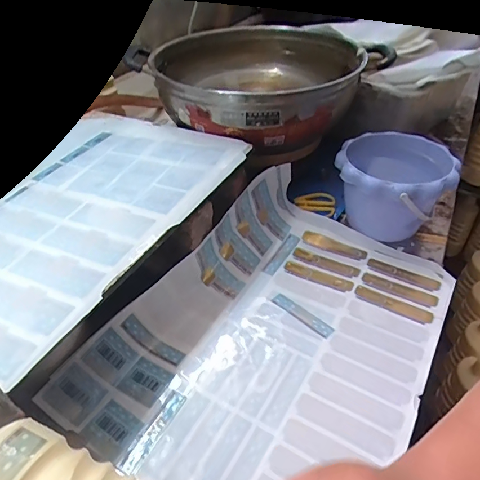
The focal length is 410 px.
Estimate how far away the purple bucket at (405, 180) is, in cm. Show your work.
Endpoints: (334, 164), (461, 164)
Real size ≈ 18.4 cm
Size in pixels = 461 - 334 = 127 px
Distance from the camera = focal length × real size / size in pixels = 410 × 18.4 / 127 = 59.4 cm
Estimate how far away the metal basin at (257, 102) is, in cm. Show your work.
Endpoints: (148, 65), (366, 65)
Real size ≈ 34.6 cm
Size in pixels = 366 - 148 = 218 px
Distance from the camera = focal length × real size / size in pixels = 410 × 34.6 / 218 = 65.1 cm
